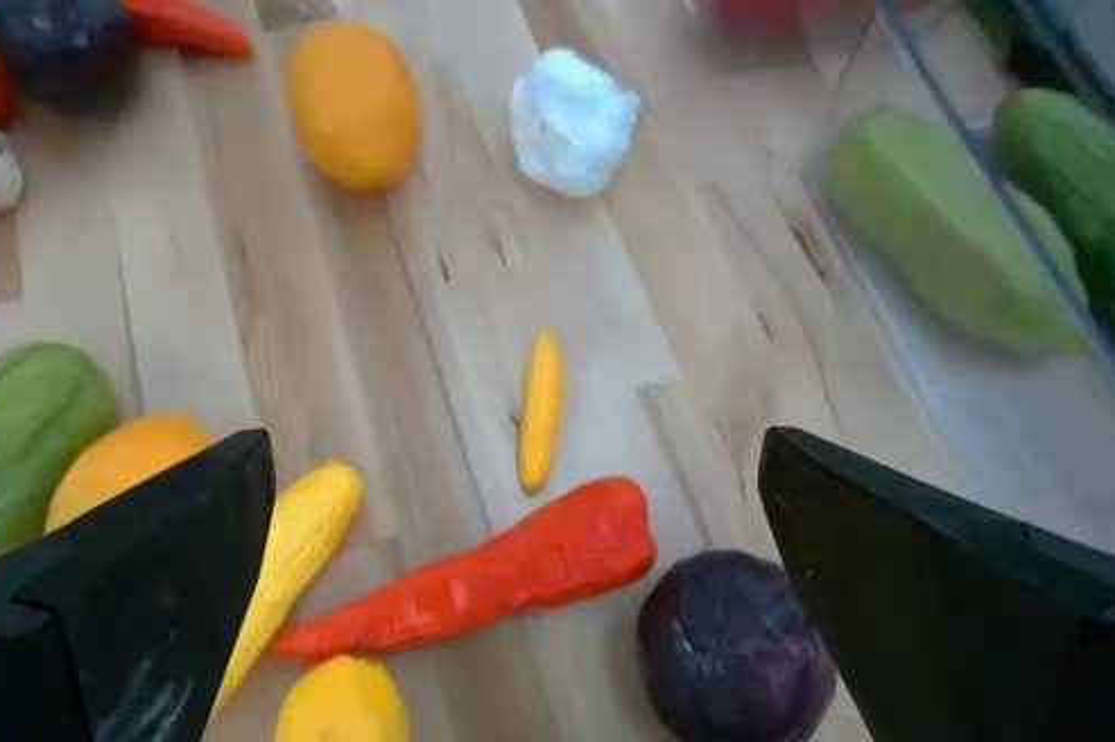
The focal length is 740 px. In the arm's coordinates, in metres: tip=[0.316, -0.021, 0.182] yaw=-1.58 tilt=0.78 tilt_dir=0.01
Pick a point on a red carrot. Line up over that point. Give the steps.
Red carrot: at (476, 575)
Going straight down, the gripper lands at: (485, 580)
Offset right in the image: about -0.003 m
Offset up in the image: about 0.002 m
Image right, in the arm's axes = (cos(yaw), sin(yaw)) = (cos(-1.58), sin(-1.58)) = (-0.009, -1.000)
Image up, in the arm's axes = (-sin(yaw), cos(yaw)) = (1.000, -0.009)
Move = offset right * image right + offset up * image up = -0.003 * (-0.009, -1.000) + 0.002 * (1.000, -0.009) = (0.002, 0.003) m
Goal = tip + move = (0.316, -0.021) + (0.002, 0.003) = (0.318, -0.018) m
Distance to move = sqrt(0.002^2 + 0.003^2) = 0.004 m
Lined up before moving (within 0.02 m)? 0.004 < 0.02, so yes
